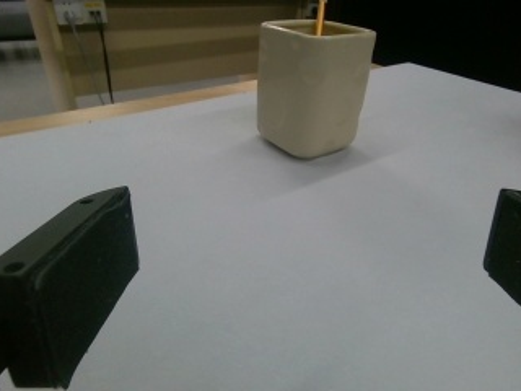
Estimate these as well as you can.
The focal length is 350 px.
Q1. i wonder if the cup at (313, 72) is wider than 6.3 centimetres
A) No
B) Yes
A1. B

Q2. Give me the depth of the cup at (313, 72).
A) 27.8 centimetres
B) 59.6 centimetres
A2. A

